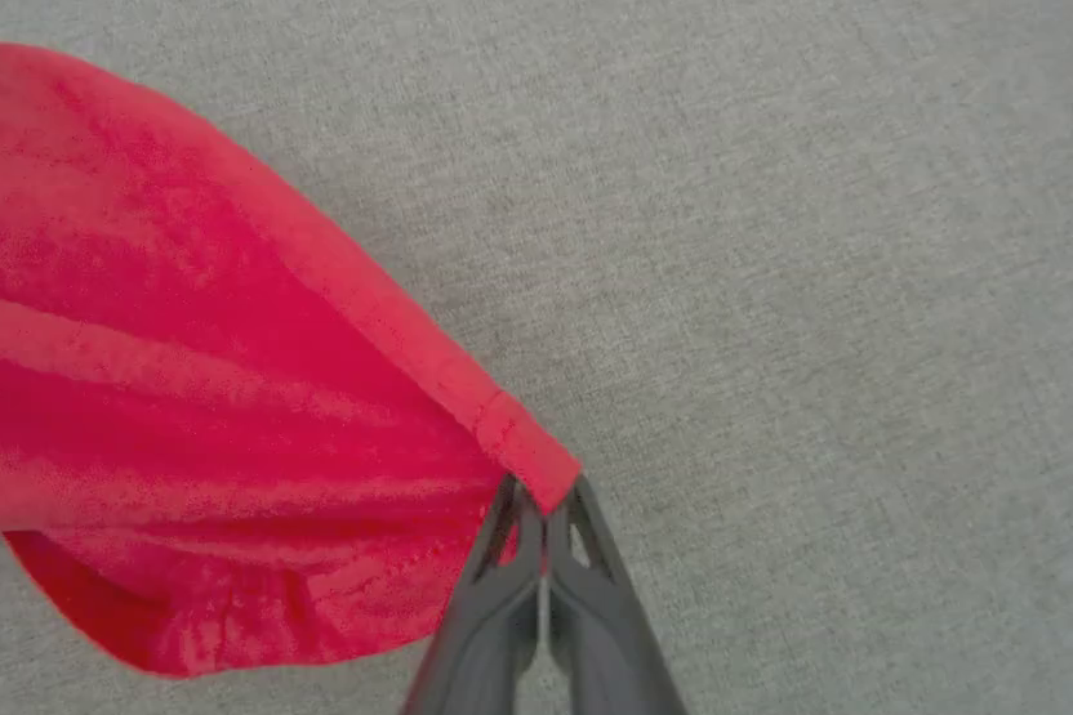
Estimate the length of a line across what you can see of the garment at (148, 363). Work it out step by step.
True size ≈ 13.2 cm
Edges: (146, 89), (151, 671)
Size in pixels = √((151 - 146)² + (671 - 89)²) = 582 px
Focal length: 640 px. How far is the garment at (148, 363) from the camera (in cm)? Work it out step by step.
Distance from the camera = focal length · true size / size in pixels = 640 · 13.2 / 582 = 14.5 cm
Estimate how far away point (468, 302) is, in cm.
16.7
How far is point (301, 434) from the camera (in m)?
0.138
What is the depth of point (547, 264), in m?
0.170
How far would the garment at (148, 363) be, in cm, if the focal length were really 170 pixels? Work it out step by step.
Distance from the camera = focal length · true size / size in pixels = 170 · 13.2 / 582 = 3.9 cm
